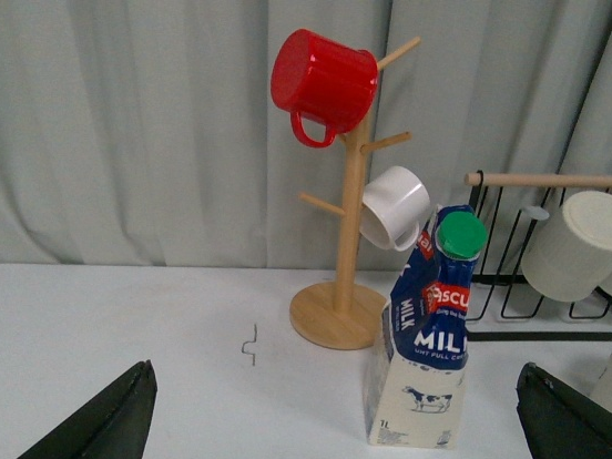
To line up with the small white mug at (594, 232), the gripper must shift right.
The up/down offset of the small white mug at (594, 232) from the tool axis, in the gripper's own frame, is 0.105 m down.
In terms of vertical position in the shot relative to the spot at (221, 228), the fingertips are further down.
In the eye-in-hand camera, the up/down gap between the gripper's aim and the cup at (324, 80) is 0.026 m up.
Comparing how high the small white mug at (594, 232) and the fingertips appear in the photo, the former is higher.
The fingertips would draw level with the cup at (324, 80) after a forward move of 0.308 m.
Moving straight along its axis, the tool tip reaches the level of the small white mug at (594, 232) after 0.303 m.
